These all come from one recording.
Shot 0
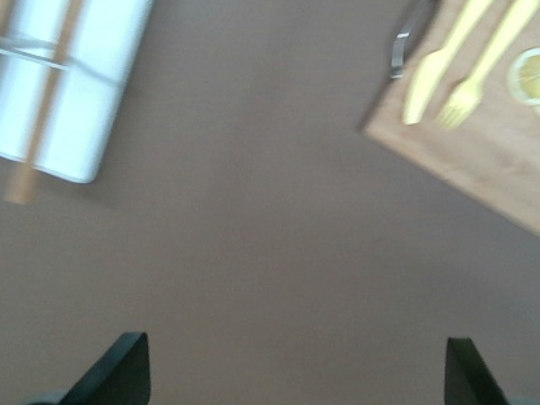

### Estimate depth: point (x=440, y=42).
Around 19.2 inches

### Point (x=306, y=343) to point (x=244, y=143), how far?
Around 9.7 inches

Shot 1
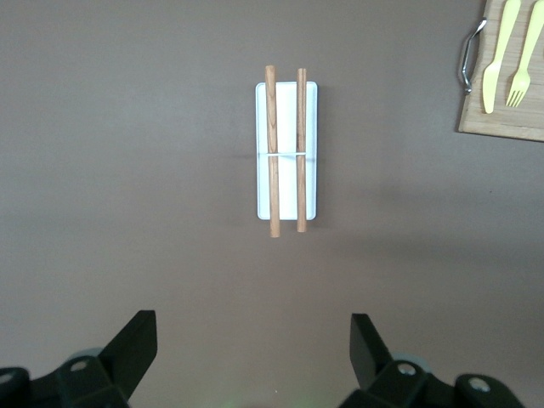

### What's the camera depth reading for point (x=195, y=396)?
Around 27.2 inches

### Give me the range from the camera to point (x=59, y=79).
Around 23.4 inches

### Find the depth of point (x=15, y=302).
Around 26.8 inches

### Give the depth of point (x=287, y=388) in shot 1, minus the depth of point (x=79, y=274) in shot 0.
4.1 inches

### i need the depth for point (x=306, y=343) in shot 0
Around 23.4 inches

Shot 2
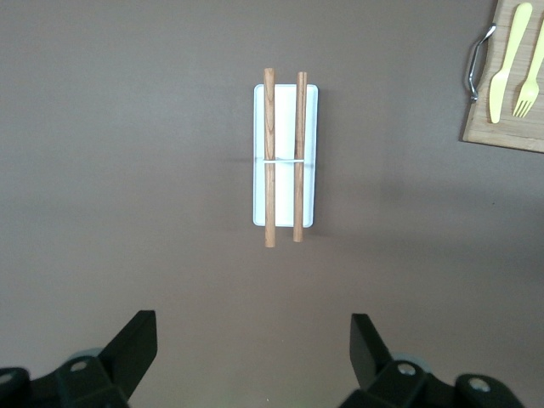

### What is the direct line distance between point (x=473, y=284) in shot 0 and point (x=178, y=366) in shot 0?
Around 14.0 inches

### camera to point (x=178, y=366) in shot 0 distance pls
Around 23.7 inches

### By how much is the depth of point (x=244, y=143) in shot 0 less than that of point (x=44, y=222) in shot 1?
4.6 inches

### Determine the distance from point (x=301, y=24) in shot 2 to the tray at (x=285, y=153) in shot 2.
Around 8.1 inches

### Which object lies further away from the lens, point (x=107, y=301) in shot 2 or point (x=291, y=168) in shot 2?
Point (x=107, y=301) in shot 2

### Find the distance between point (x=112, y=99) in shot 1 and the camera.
Around 23.5 inches

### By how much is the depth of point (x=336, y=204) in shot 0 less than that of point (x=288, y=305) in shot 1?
3.7 inches

